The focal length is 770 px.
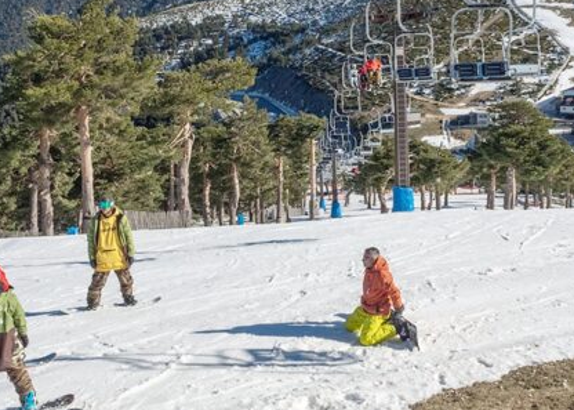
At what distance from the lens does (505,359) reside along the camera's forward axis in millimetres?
10568

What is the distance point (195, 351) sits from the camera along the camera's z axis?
10.7 m

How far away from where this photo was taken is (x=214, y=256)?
19047mm

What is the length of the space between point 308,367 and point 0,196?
141ft

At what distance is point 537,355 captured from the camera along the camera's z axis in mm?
10748

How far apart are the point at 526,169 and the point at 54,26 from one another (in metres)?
32.5

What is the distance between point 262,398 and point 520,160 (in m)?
45.6

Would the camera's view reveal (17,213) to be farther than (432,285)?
Yes

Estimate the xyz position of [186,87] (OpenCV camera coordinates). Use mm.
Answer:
(-5523, -6455, 42674)

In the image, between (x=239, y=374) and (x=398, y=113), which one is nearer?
(x=239, y=374)

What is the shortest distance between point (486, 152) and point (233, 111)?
17.3 m

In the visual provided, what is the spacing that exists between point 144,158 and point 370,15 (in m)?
22.8

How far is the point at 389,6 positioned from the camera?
91.2ft

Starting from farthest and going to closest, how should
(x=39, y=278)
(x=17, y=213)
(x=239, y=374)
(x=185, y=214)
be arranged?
1. (x=17, y=213)
2. (x=185, y=214)
3. (x=39, y=278)
4. (x=239, y=374)

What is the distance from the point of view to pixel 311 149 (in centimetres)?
5597

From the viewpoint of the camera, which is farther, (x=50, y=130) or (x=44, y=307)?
(x=50, y=130)

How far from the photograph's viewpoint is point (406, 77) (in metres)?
21.5

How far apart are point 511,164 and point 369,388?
45.9 metres

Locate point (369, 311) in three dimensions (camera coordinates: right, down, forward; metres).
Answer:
(1.15, 1.50, 11.01)

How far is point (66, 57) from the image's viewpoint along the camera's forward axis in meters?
33.0

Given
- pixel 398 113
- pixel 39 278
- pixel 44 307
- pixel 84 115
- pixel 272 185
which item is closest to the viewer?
pixel 44 307

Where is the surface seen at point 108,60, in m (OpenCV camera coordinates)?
(-7.93, -6.44, 34.14)

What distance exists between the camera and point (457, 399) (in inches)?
358
